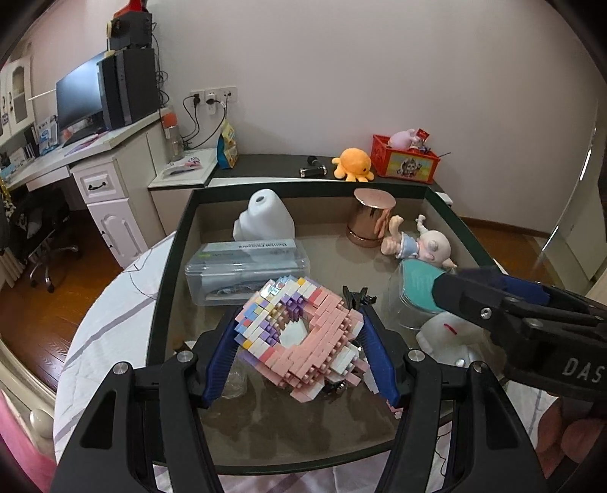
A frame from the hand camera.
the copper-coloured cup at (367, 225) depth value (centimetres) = 23
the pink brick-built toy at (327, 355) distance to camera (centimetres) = 9
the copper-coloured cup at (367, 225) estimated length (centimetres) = 6
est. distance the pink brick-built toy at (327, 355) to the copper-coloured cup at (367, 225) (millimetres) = 166
